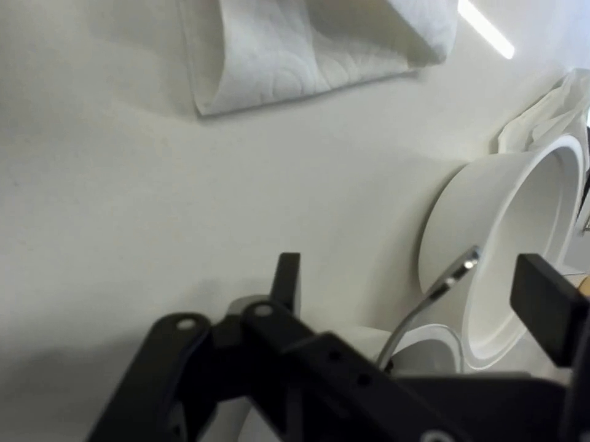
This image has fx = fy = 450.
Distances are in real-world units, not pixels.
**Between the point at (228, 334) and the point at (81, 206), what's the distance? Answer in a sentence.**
The actual distance between the point at (228, 334) and the point at (81, 206) is close to 2.4 inches.

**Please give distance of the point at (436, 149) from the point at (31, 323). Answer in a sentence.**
The distance from the point at (436, 149) to the point at (31, 323) is 8.4 inches.

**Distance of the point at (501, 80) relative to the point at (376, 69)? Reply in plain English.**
Straight-line distance, the point at (376, 69) to the point at (501, 80): 5.4 inches.

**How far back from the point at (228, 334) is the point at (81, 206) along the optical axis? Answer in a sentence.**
Along the optical axis, the point at (81, 206) is offset behind the point at (228, 334) by 0.9 inches.

